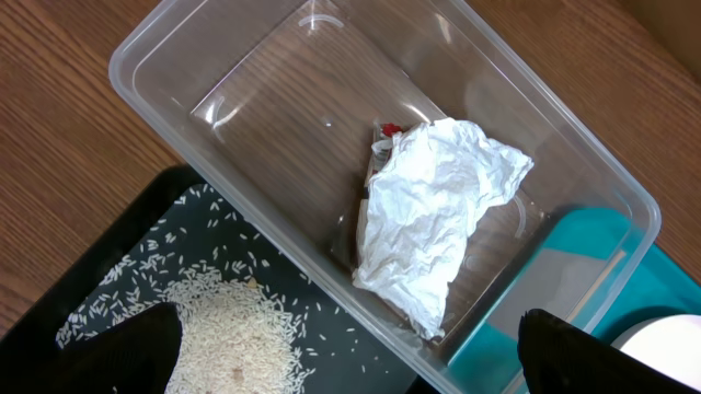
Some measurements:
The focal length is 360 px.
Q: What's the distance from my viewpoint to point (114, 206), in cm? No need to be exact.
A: 28 centimetres
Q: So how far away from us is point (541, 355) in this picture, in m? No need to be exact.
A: 0.08 metres
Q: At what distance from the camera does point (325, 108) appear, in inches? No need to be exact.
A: 12 inches
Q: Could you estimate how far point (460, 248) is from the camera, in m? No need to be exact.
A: 0.25 metres
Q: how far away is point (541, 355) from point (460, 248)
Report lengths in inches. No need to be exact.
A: 7 inches
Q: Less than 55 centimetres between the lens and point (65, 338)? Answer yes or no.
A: yes
